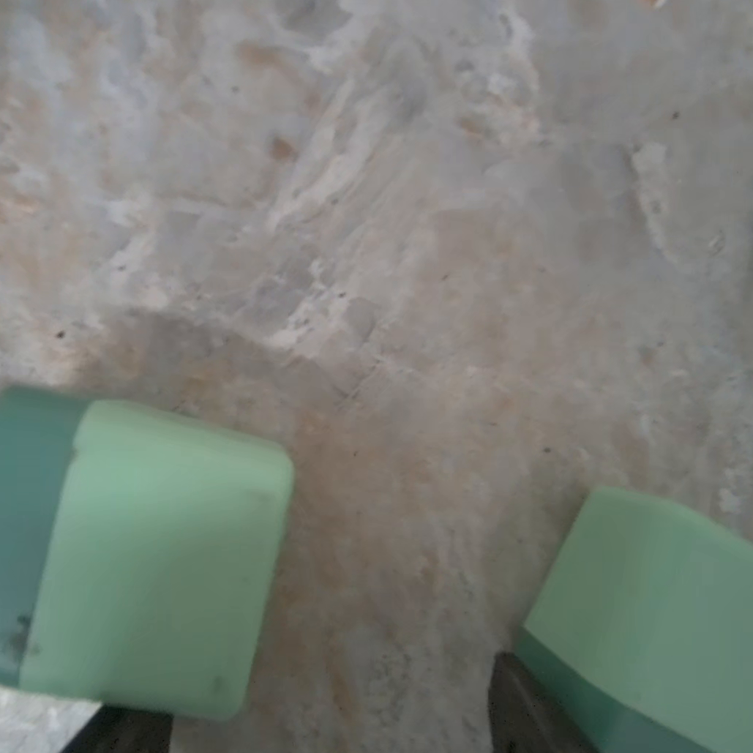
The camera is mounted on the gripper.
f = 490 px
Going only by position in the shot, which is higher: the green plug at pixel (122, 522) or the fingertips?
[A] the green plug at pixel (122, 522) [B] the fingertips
A

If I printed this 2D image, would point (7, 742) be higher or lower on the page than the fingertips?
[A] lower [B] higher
A

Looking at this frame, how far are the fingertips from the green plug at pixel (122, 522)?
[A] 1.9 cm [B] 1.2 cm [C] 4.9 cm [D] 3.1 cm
C

